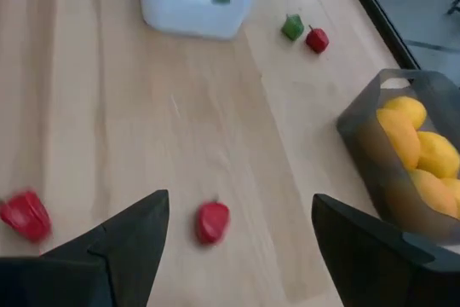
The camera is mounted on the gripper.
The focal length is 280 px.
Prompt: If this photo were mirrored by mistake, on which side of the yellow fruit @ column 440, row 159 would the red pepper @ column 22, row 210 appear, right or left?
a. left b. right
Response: b. right

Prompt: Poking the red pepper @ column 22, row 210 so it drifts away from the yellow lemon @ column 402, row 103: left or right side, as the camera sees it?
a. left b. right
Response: b. right

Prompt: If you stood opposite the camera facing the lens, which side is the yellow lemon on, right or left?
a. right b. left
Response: b. left

